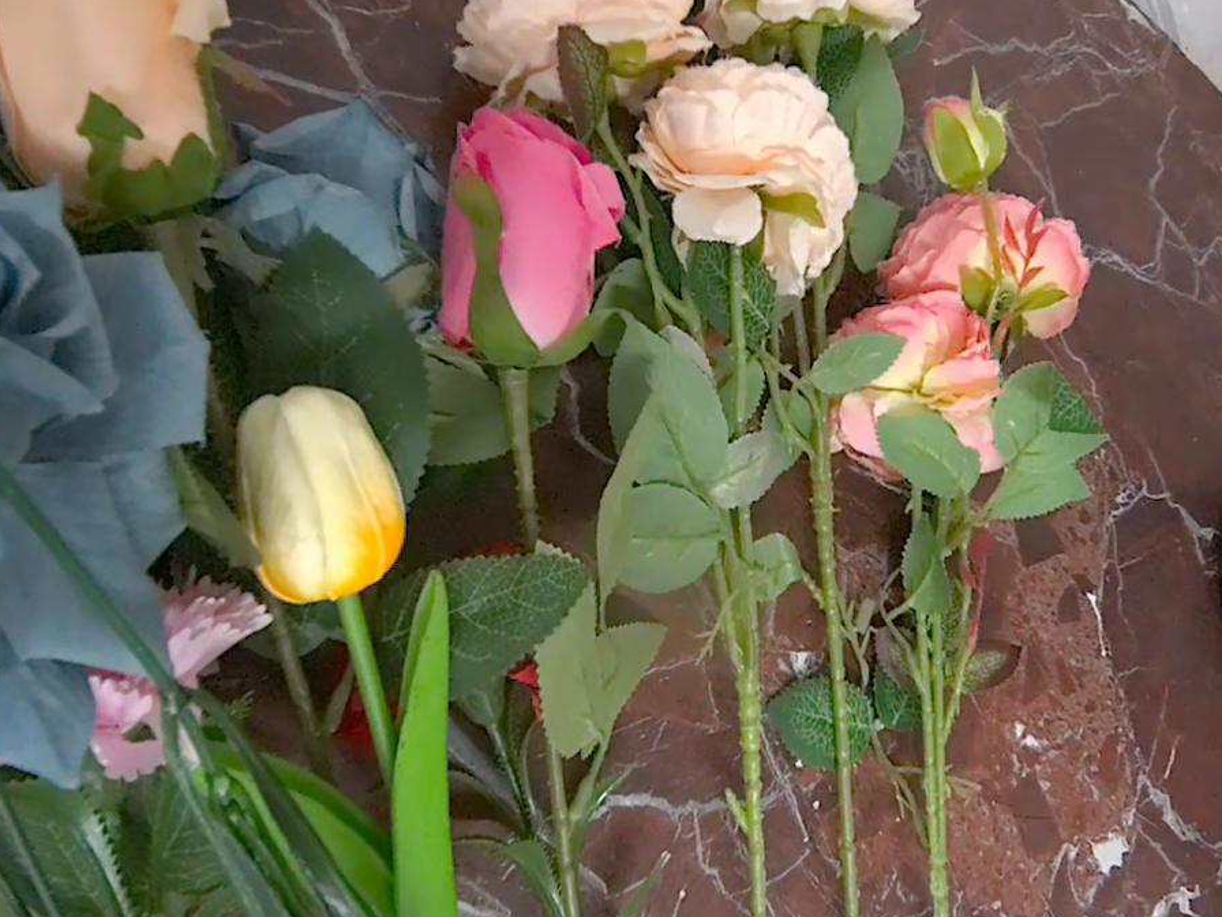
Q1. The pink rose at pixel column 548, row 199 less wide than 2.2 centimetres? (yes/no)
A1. no

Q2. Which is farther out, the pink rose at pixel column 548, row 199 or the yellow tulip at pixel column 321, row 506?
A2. the pink rose

